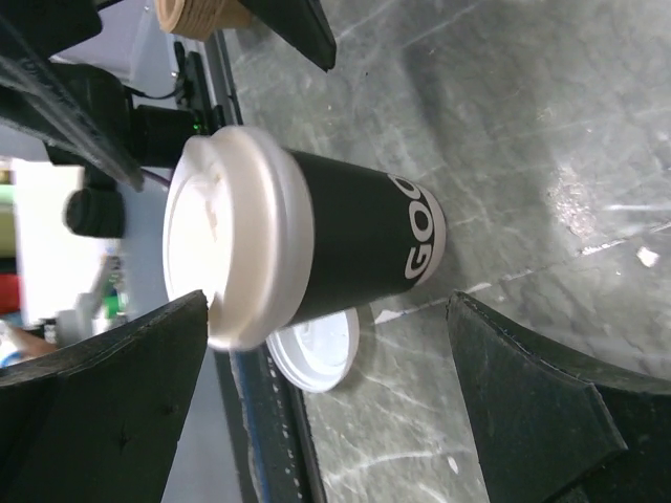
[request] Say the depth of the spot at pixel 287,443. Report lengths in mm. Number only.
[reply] 349
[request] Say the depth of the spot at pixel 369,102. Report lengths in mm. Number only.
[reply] 256
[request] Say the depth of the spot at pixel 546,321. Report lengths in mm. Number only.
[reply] 178
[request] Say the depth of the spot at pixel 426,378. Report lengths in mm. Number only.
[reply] 232
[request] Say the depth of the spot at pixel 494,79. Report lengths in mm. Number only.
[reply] 192
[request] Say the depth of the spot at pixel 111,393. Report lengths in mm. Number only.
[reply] 87
